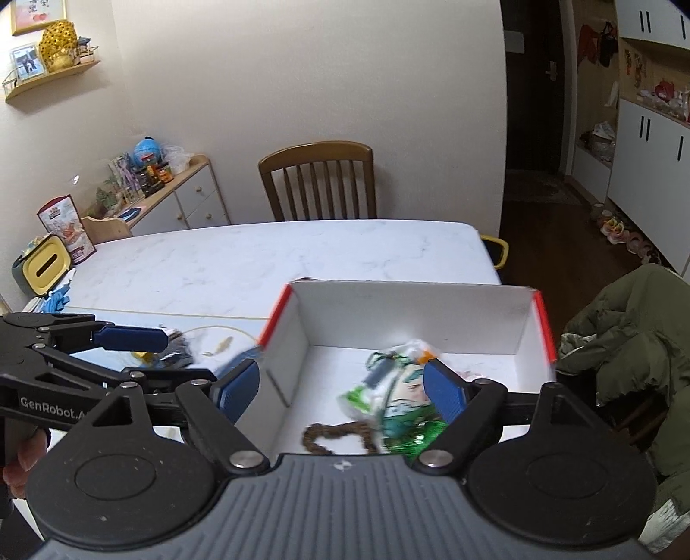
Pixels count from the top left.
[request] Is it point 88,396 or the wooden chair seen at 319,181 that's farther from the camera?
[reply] The wooden chair seen at 319,181
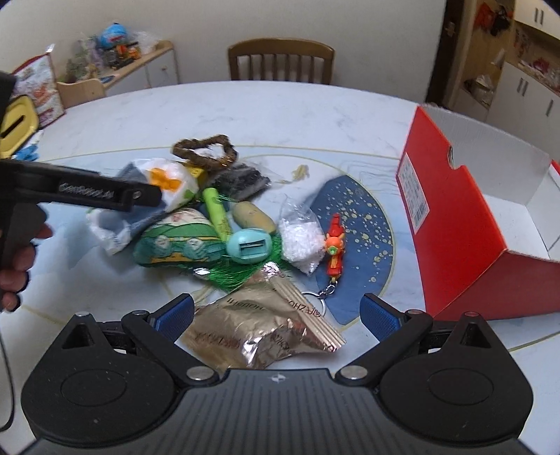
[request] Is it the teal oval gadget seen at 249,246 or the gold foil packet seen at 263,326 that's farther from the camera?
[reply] The teal oval gadget
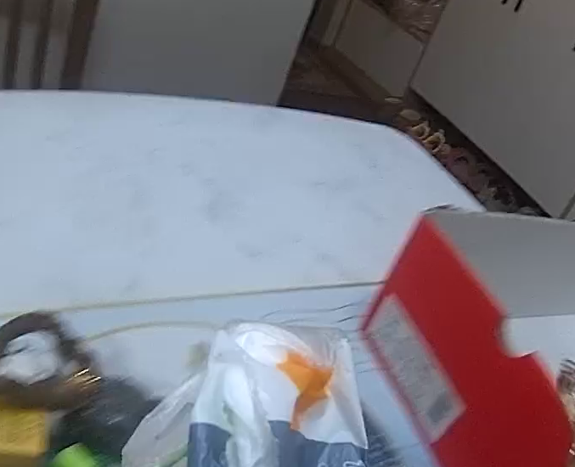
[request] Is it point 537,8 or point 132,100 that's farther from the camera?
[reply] Point 537,8
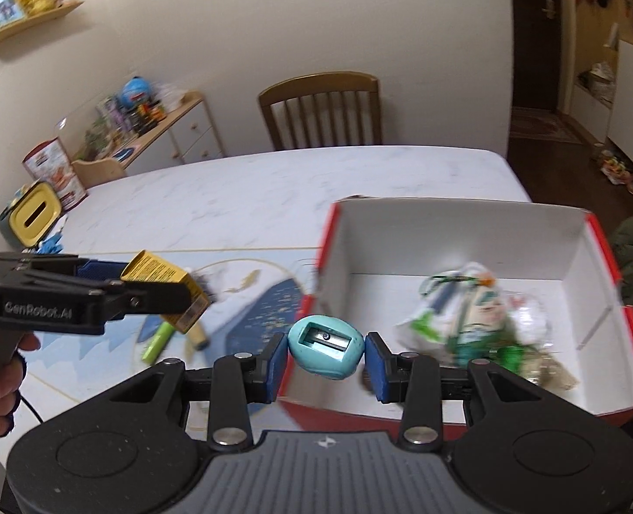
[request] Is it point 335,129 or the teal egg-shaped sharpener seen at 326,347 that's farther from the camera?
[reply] Point 335,129
